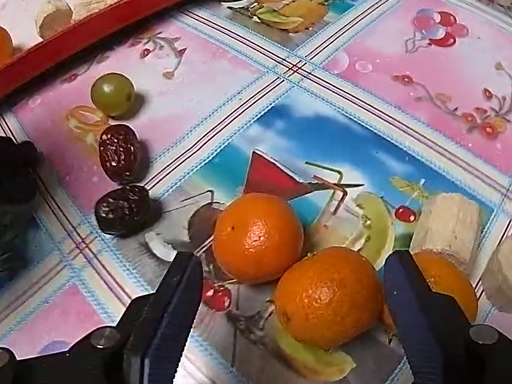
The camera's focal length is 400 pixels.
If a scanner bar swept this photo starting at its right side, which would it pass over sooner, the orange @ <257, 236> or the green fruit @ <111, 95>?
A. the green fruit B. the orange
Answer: B.
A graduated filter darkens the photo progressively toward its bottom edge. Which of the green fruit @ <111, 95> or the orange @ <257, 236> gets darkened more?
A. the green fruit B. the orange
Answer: B.
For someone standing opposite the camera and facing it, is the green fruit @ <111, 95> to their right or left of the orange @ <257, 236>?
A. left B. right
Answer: B.
